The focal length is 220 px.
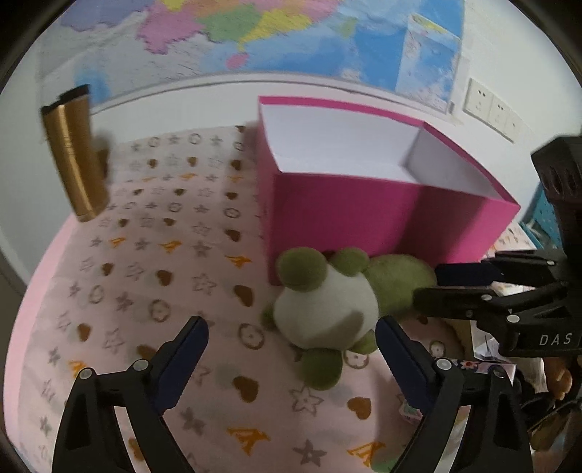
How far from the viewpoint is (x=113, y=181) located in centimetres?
28.7

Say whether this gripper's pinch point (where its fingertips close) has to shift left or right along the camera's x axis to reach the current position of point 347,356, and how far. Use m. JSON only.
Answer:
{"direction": "right", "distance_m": 0.041}

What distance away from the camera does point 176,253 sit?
0.198 meters

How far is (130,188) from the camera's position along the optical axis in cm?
27.6

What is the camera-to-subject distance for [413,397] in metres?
0.062

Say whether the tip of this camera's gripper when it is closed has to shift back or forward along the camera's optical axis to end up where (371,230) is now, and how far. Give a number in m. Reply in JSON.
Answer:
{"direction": "forward", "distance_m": 0.023}

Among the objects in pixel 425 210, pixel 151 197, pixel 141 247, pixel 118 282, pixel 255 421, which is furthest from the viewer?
pixel 151 197

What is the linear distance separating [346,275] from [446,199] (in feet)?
0.331

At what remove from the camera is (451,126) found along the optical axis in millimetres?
325

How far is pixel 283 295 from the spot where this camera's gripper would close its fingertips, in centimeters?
1.5

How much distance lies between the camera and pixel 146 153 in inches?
11.67

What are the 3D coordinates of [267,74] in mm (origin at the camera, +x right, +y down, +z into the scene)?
(-38, -284, 264)

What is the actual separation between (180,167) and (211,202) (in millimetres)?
121

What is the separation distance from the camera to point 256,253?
0.683 ft

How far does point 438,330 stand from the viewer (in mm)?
164

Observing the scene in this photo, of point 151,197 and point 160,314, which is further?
point 151,197

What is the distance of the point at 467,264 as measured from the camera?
5.21 inches

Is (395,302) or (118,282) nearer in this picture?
(395,302)

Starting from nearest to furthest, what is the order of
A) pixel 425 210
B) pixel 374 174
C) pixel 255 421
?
pixel 255 421
pixel 425 210
pixel 374 174

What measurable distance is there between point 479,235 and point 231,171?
0.341 m

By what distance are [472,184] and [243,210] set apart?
0.315 m

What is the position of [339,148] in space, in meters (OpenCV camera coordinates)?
(0.078, -0.177, 0.337)

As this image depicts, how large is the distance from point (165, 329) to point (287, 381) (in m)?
0.099

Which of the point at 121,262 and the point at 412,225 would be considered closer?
the point at 412,225

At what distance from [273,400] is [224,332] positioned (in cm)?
6.0

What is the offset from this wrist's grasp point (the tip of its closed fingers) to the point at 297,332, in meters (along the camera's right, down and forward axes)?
(0.003, 0.012, 0.001)

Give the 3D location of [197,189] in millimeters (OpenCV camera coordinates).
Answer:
(-129, -91, 277)
